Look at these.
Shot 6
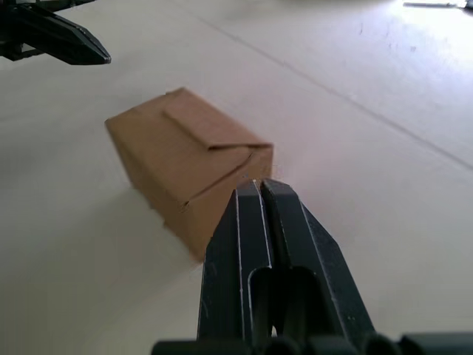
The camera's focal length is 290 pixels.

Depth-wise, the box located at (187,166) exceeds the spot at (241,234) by 10.0 cm.
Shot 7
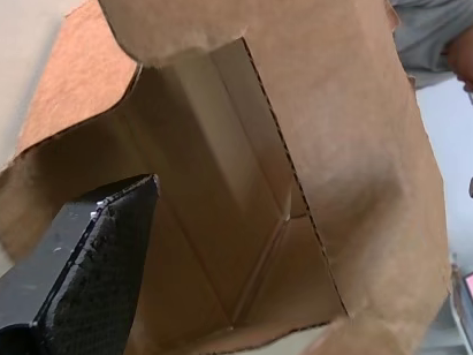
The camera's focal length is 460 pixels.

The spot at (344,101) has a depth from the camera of 9.1 cm.
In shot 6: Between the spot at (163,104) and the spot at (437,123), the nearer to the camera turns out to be the spot at (163,104).
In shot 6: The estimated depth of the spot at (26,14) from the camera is 21.7 cm.
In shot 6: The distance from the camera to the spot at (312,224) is 6.9 cm.
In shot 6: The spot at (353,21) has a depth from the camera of 42.6 cm.
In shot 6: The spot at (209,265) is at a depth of 6.1 cm.
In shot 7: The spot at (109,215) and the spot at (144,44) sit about 2.8 cm from each other.
